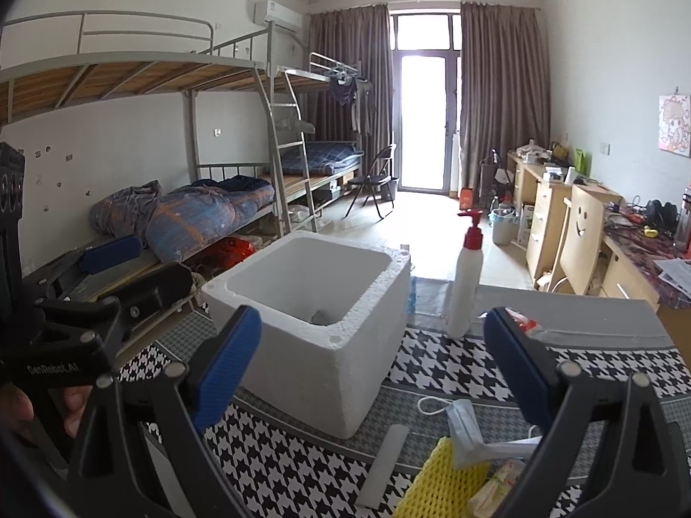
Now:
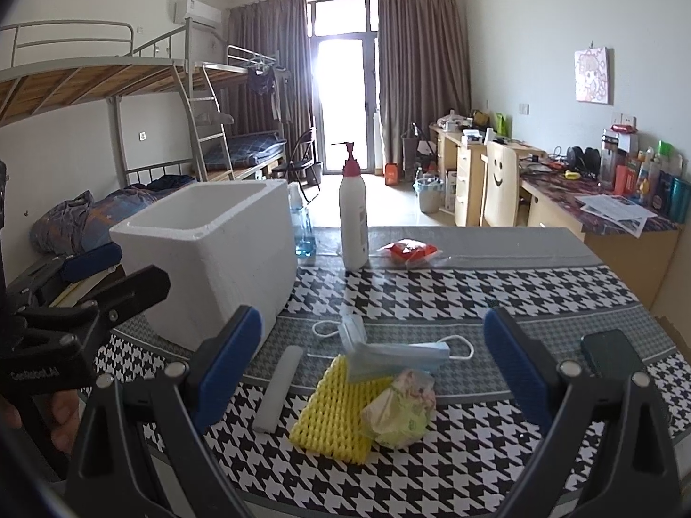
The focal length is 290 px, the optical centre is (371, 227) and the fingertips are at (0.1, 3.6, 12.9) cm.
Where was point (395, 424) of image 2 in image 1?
[493, 509]
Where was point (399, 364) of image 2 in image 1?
[505, 457]
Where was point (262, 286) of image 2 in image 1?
[377, 366]
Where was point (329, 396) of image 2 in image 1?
[433, 478]
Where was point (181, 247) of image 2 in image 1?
[313, 350]
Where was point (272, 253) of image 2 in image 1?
[390, 332]
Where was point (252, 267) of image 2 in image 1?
[374, 352]
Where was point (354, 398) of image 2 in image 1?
[457, 481]
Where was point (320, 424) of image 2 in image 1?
[423, 504]
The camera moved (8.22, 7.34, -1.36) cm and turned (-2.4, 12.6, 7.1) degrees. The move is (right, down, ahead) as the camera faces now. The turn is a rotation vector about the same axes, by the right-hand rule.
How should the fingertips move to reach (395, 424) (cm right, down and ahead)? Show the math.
In image 1: (493, 509)
Lens distortion: too large to triangulate
Depth ≈ 18.4 cm
Right of the camera ≈ 1.8 cm
Down from the camera ≈ 15.1 cm
From the fingertips = (right, down, depth) - fingertips = (1.8, 15.1, 18.4) - (0.1, 3.6, 12.9) = (1.7, 11.5, 5.5) cm
Would the fingertips close on that exact spot? no
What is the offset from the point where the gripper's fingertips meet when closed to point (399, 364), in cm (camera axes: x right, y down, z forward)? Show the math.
In image 1: (505, 457)
Lens distortion: too large to triangulate
Depth ≈ 23.2 cm
Right of the camera ≈ 2.4 cm
Down from the camera ≈ 12.0 cm
From the fingertips = (right, down, depth) - fingertips = (2.4, 12.0, 23.2) - (0.1, 3.6, 12.9) = (2.3, 8.4, 10.3) cm
Would the fingertips close on that exact spot? no
